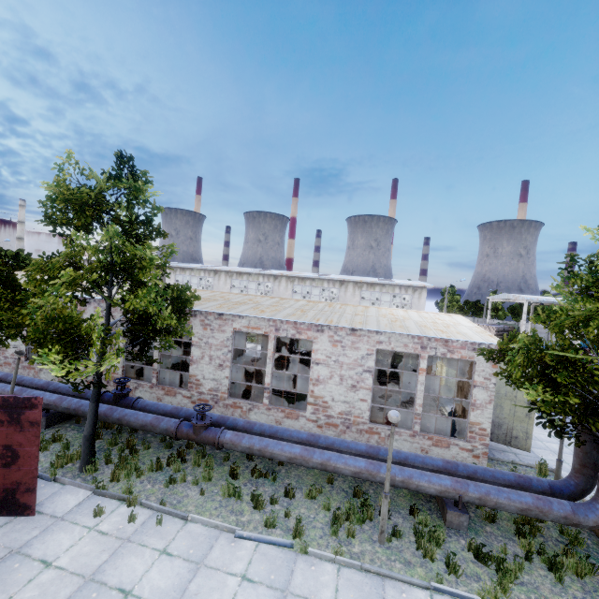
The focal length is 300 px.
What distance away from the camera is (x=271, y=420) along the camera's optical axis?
13164 mm

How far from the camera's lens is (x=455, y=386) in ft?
64.6

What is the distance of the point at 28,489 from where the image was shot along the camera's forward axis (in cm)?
746

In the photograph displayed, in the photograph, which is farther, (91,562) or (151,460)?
(151,460)

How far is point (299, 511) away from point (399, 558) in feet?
9.03

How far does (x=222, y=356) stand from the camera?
1366cm

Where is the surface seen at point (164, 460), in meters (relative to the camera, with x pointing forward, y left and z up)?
(10.03, 4.53, -5.41)

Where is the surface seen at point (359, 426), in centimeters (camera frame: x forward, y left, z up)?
(1232, -248, -522)

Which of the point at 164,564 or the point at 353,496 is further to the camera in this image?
the point at 353,496

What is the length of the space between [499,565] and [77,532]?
33.4ft

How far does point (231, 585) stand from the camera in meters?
6.32

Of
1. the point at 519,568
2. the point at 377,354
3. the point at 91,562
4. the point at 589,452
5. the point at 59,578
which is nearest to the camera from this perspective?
the point at 59,578

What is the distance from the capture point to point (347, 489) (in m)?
9.81

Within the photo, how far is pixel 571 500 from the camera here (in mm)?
8711

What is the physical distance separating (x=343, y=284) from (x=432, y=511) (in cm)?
2671

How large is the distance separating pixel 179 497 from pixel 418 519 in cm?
692

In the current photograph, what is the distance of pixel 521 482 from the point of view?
902 cm

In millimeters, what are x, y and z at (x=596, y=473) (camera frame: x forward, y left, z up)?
(8570, -8503, -4968)

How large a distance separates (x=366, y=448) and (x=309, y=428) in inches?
130

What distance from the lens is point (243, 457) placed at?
36.4ft

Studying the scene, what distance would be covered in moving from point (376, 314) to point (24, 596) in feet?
47.1

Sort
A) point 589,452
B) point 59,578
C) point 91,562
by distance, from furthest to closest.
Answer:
point 589,452 → point 91,562 → point 59,578

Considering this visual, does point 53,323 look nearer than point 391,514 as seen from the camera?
Yes
